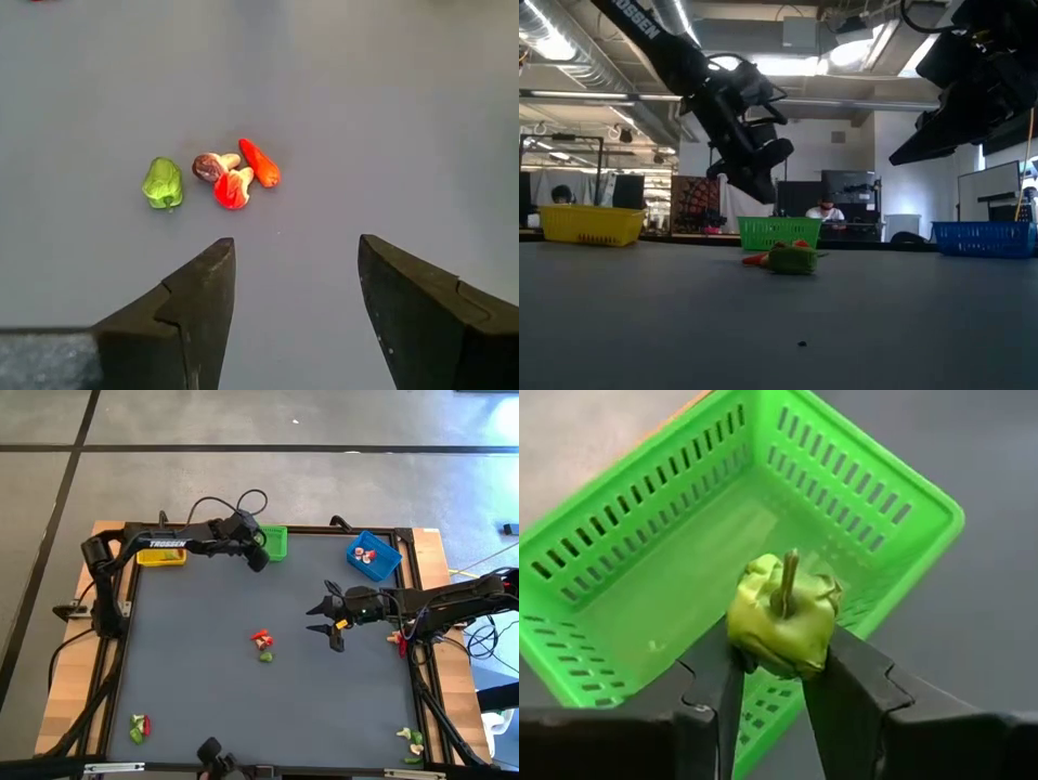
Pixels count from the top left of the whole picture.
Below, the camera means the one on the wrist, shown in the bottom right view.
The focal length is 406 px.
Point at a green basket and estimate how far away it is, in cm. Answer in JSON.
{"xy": [710, 555], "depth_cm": 20.2}
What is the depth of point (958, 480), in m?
0.223
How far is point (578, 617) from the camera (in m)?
0.187
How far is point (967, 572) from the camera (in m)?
0.203
